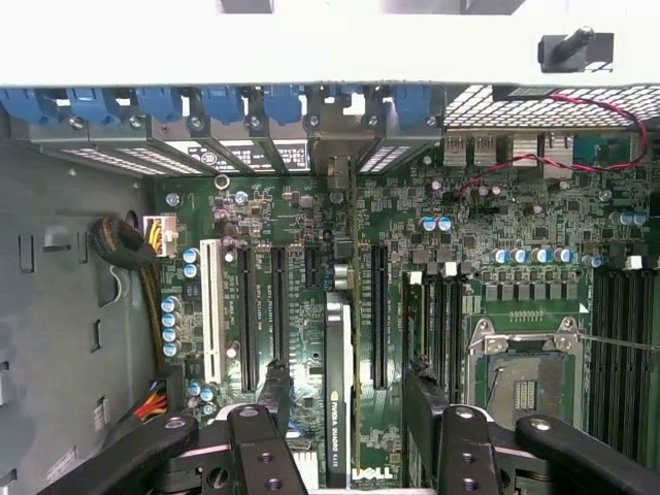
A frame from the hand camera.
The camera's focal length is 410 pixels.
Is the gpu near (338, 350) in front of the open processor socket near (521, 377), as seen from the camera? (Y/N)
Y
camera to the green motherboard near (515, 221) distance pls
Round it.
25 centimetres
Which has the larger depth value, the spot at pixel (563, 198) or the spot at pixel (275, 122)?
the spot at pixel (563, 198)
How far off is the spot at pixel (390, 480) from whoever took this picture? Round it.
26 centimetres
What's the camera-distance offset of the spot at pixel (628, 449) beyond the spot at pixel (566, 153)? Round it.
4 centimetres
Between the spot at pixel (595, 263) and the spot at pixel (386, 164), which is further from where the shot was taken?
the spot at pixel (595, 263)
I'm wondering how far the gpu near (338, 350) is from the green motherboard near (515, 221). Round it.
15 centimetres
